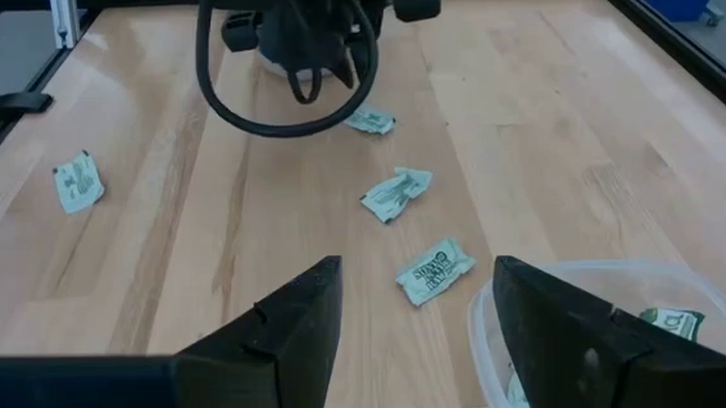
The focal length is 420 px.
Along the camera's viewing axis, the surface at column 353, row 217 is 324 mm out.
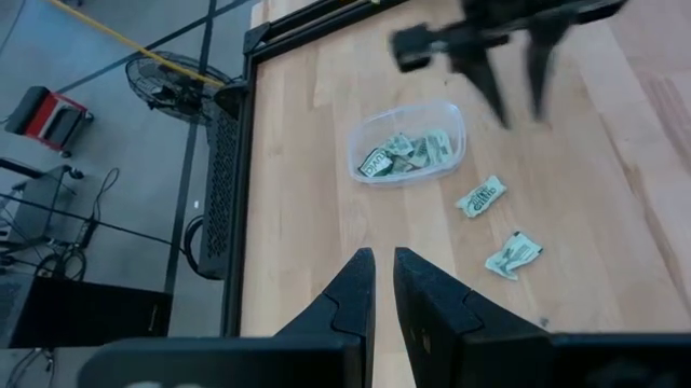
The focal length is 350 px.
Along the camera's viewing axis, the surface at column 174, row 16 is 2773 mm out.
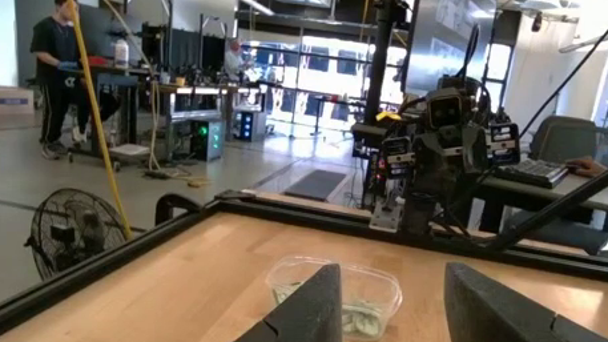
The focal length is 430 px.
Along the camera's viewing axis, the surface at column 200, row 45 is 4560 mm out.
